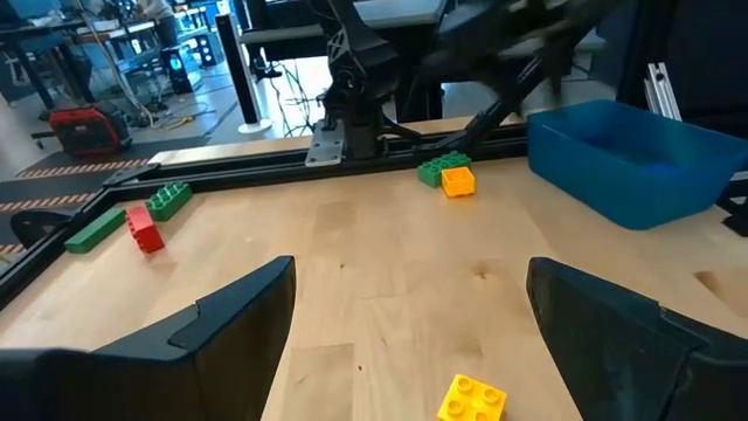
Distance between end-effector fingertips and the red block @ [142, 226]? 40.7 cm
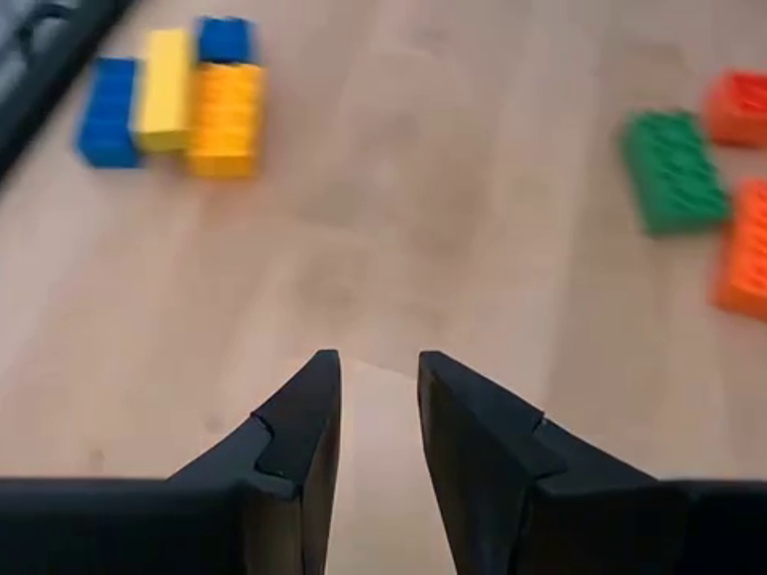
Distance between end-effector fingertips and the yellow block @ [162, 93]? 21.6 cm
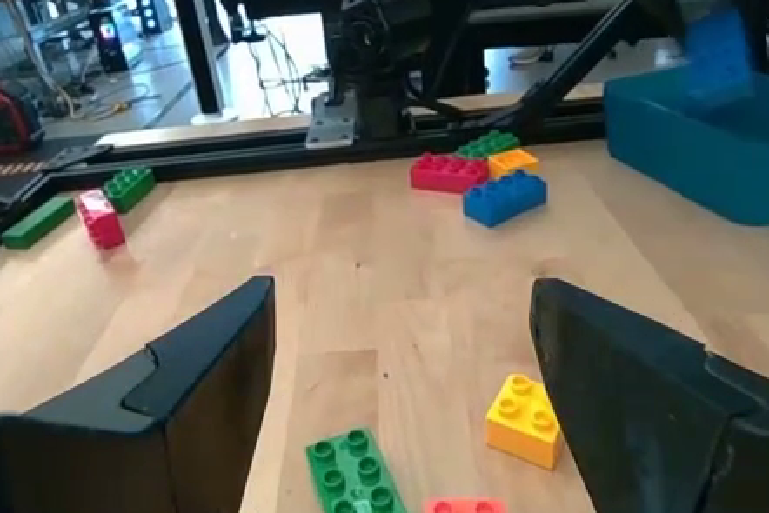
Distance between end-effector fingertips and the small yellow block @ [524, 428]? 17.9 cm
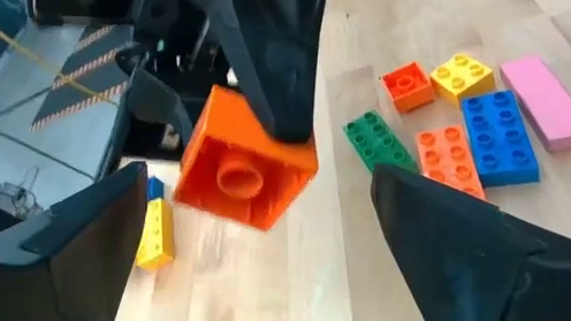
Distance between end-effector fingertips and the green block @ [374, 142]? 21.5 cm
